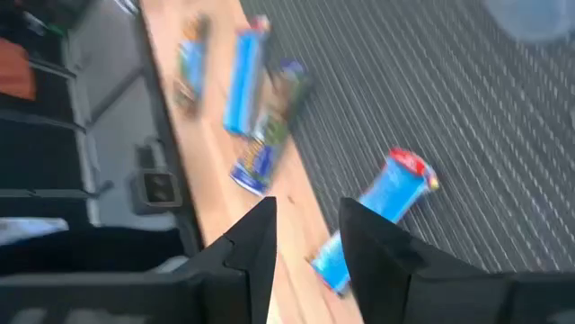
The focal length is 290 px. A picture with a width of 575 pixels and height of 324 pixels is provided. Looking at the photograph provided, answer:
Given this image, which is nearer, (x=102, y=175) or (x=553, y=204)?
(x=553, y=204)

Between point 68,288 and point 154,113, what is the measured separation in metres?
0.406

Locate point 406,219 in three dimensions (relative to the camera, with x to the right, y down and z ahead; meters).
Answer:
(0.092, 0.043, 0.221)

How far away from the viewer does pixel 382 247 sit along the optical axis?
0.239 ft

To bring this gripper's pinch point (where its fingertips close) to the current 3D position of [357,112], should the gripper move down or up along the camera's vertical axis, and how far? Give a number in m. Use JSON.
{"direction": "up", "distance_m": 0.062}

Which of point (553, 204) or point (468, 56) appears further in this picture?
point (468, 56)

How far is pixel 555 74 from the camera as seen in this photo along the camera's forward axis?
183 mm

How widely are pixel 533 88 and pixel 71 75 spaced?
69.2cm

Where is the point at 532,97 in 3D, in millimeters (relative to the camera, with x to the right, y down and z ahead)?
(160, -42, 188)

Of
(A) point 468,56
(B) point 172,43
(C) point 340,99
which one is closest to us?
(A) point 468,56

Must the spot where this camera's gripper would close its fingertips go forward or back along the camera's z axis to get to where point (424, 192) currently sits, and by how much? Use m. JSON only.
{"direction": "forward", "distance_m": 0.106}

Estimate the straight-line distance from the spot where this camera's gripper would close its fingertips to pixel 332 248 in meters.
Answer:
0.141

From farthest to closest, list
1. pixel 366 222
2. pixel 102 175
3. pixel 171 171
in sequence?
pixel 102 175 → pixel 171 171 → pixel 366 222

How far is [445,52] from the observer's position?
218 millimetres

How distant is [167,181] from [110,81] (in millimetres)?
259

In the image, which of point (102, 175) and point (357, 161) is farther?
point (102, 175)

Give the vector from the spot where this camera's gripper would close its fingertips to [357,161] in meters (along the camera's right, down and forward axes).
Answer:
(0.050, -0.019, 0.137)

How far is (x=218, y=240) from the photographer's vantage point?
2.84 inches

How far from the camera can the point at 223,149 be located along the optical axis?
1.082 ft

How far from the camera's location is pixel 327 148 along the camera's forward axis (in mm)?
262

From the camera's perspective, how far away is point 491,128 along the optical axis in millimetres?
198

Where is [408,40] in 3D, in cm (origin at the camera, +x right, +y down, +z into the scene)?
(9.9, -9.7, 23.3)

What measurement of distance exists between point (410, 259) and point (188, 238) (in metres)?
0.305

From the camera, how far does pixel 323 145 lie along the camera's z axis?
26.4cm

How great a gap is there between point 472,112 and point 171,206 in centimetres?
29.5

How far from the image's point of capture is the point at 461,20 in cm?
21.4

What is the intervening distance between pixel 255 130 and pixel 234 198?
7.8 centimetres
